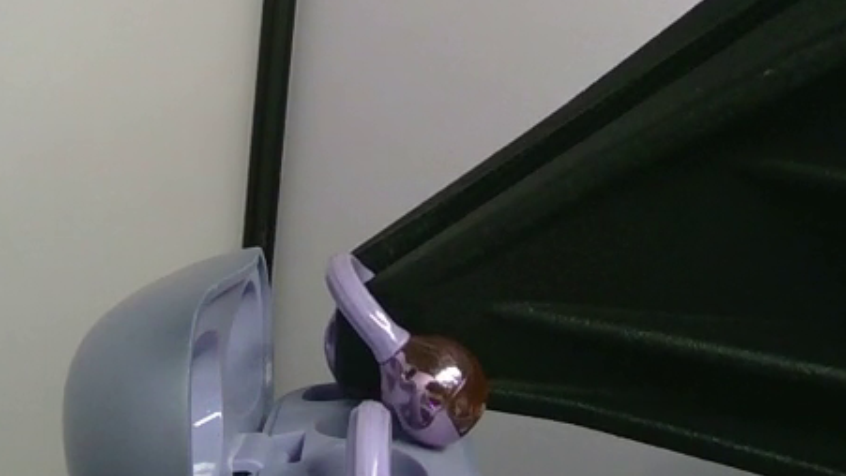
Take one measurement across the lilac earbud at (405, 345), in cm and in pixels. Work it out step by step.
Physical size ≈ 2.8 cm
Opposite edges: (341, 255), (465, 431)
Size in the image = √((465 - 341)² + (431 - 255)²) = 215 px
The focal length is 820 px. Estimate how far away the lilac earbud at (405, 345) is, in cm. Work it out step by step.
Distance = focal length · physical size / size in the image = 820 · 2.8 / 215 = 10.7 cm
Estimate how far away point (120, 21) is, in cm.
77.7
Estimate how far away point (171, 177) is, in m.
0.856
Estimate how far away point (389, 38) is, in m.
0.882
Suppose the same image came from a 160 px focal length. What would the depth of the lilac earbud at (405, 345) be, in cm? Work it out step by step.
Distance = focal length · physical size / size in the image = 160 · 2.8 / 215 = 2.1 cm
